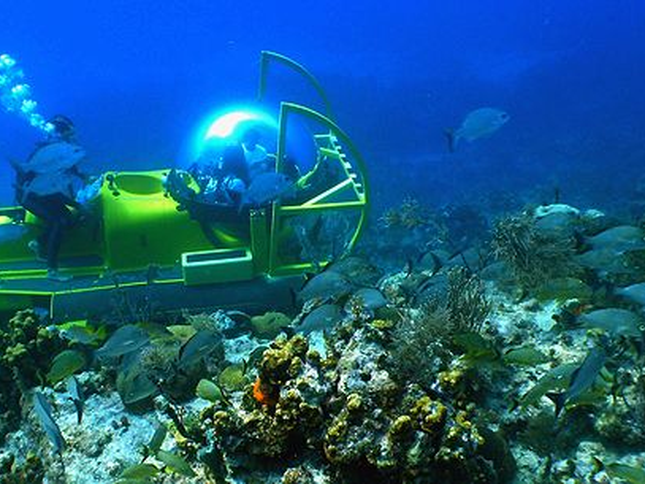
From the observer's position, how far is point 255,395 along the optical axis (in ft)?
11.4

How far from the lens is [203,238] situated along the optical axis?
738 centimetres

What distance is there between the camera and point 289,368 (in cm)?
341

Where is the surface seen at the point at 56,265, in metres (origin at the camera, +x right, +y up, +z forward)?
(-3.61, -0.32, 7.05)

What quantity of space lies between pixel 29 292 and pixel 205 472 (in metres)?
4.57

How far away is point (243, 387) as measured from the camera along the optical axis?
4.22 m

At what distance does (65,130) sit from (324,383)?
5654 millimetres

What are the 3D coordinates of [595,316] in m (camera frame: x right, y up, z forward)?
(2.04, -0.56, 3.85)

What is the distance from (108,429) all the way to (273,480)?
2.11 meters

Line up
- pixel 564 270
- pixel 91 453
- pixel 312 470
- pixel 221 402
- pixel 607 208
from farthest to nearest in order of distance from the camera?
1. pixel 607 208
2. pixel 564 270
3. pixel 91 453
4. pixel 221 402
5. pixel 312 470

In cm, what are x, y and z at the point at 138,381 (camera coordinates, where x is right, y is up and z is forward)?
(-155, -118, 439)

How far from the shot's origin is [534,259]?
21.5ft

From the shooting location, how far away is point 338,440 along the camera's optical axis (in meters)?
2.93

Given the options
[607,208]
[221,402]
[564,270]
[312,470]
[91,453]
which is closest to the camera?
[312,470]

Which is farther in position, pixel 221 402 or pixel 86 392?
pixel 86 392

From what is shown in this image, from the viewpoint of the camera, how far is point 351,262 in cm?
551

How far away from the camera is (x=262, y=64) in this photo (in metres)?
8.77

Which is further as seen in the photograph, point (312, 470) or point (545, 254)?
point (545, 254)

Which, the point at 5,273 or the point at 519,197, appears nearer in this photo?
the point at 5,273

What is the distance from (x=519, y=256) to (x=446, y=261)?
1.04 meters

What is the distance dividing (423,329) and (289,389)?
1.58 metres

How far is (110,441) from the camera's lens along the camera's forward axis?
4480 mm

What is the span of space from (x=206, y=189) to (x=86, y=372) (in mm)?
2753
